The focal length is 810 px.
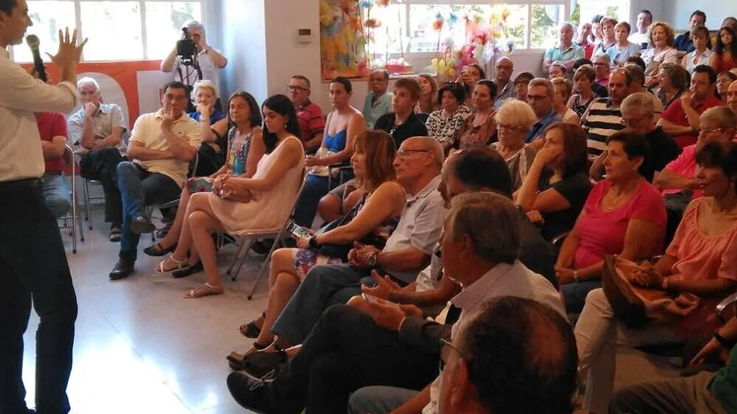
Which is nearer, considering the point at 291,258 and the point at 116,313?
the point at 291,258

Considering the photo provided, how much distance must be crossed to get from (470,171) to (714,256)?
91 cm

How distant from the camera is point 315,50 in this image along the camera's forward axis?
7457 millimetres

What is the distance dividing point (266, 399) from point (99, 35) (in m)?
5.85

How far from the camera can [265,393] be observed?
2.61 meters

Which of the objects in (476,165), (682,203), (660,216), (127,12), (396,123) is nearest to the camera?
(476,165)

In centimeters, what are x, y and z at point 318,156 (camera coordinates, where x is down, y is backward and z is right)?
(-36, -571, -35)

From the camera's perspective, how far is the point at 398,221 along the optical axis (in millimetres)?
3501

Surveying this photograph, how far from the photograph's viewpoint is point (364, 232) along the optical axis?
11.1 feet

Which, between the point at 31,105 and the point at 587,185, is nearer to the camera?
the point at 31,105

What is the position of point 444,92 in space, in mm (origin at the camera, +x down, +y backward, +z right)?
(-824, -5726, 546)

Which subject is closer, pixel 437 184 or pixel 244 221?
pixel 437 184

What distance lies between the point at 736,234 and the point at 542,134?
2.10 metres

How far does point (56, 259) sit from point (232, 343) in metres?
1.30

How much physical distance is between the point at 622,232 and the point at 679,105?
2.27 metres

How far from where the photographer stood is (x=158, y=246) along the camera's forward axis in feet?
17.9

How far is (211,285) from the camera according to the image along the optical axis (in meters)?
4.75

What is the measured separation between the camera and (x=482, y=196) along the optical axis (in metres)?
2.05

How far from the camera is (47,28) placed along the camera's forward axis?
7.32m

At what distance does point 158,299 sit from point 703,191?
121 inches

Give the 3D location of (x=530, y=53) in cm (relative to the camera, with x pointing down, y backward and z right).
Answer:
(-199, -1034, 211)

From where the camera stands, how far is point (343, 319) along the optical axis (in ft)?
7.82

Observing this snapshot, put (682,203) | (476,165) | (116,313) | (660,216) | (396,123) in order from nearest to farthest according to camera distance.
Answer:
1. (476,165)
2. (660,216)
3. (682,203)
4. (116,313)
5. (396,123)
